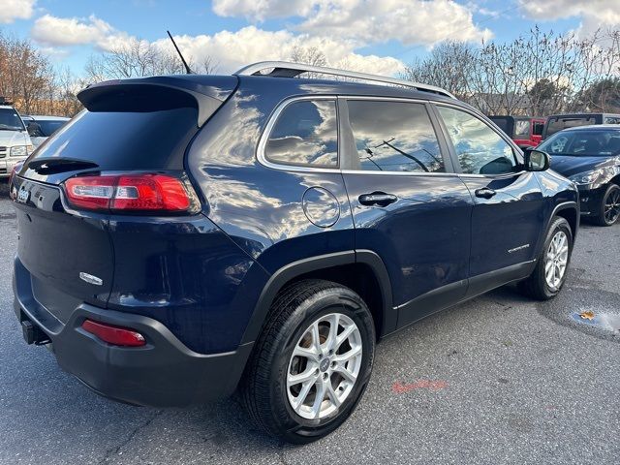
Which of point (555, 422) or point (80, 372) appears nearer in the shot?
point (80, 372)

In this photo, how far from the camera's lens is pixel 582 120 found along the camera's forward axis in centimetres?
1417

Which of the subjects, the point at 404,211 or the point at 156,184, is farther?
the point at 404,211

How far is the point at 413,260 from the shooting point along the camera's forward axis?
291 centimetres

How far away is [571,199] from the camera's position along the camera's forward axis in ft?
15.2

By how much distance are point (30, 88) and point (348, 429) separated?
31914mm

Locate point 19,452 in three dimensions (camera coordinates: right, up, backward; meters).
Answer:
(-1.43, -1.09, -2.38)

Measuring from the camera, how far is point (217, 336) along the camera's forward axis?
2.09 m

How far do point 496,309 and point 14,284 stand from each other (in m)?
3.76

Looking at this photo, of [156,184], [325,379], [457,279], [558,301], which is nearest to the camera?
[156,184]

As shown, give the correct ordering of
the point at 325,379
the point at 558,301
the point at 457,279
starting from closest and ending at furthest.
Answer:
1. the point at 325,379
2. the point at 457,279
3. the point at 558,301

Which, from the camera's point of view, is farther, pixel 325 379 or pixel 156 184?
pixel 325 379

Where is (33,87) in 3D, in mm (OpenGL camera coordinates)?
(-16191, 8478, -28266)

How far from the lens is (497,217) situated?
11.9 ft

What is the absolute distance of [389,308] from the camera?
2.84m

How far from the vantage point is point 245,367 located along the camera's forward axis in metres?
2.31

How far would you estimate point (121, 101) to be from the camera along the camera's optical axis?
2.43 metres

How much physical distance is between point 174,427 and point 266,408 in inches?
26.5

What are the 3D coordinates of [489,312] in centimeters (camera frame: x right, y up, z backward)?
(159, -71, -428)

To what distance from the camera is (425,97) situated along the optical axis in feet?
10.8

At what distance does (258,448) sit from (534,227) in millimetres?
2941

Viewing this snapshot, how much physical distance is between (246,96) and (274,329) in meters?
1.11

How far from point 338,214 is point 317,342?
66cm
